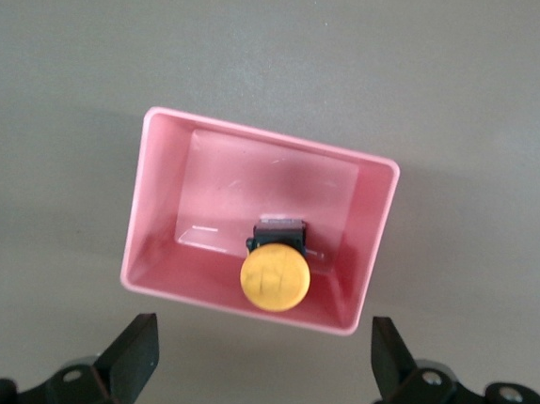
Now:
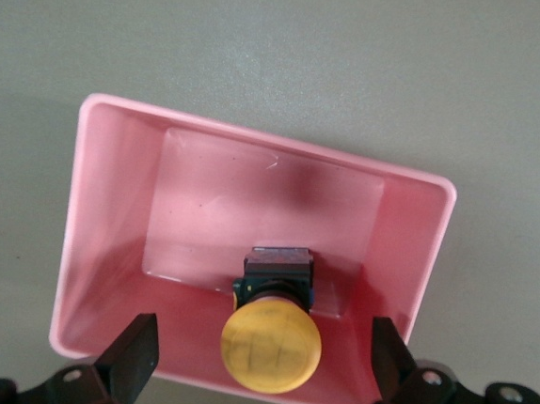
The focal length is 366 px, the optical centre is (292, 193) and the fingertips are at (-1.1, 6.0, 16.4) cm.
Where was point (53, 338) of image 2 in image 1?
[122, 278]
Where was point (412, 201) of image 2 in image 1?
[374, 179]
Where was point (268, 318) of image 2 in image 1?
[273, 256]
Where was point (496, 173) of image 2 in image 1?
[444, 159]
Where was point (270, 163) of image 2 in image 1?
[272, 156]
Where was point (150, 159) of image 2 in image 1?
[182, 154]
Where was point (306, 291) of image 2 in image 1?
[300, 245]
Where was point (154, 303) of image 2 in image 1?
[185, 260]
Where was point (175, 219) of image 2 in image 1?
[199, 199]
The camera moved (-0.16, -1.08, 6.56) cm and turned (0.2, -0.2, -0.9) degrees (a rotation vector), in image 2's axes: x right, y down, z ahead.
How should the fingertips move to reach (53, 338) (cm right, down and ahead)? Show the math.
Same point in image 1: (122, 278)
Lens distortion: small
Corrected for the turn = (122, 278) rotated by (-0.2, 0.2, 0.9) degrees = (122, 277)
Disparity in x = 122 - 53 = 69 px
Pixels from centre = 122 - 292 = -170 px
Depth = (focal length × move right - pixels from centre × move ahead) / disparity = (366 × (-0.16) - (-170) × 6.56) / 69 = (-58.56 - (-1115.2)) / 69 = 1056.64 / 69 = 15.3 cm
Right of the camera ≈ -10.1 cm
Down from the camera ≈ 6.2 cm
From the fingertips = (right, down, depth) - fingertips = (-10.1, 6.2, 15.3) - (-1.1, 6.0, 16.4) = (-9.0, 0.2, -1.1) cm
Between the fingers? no
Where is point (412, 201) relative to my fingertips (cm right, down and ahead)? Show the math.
Same point in image 1: (374, 179)
Lens distortion: small
Corrected for the turn = (374, 179) rotated by (-0.2, 0.2, 0.9) degrees = (376, 182)
Disparity in x = 376 - 412 = -36 px
Pixels from centre = 376 - 292 = 84 px
Depth = (focal length × move right - pixels from centre × move ahead) / disparity = (366 × (-0.16) - 84 × 6.56) / (-36) = (-58.56 - 551.04) / (-36) = -609.6 / (-36) = 16.9 cm
Right of the camera = (x - centre x) × depth / focal length = (412 - 292) × 16.9 / 366 = 5.5 cm
Down from the camera = (y - centre y) × depth / focal length = (201 - 193) × 16.9 / 366 = 0.4 cm
From the fingertips = (right, down, depth) - fingertips = (5.5, 0.4, 16.9) - (-1.1, 6.0, 16.4) = (6.6, -5.6, 0.5) cm
Between the fingers? no
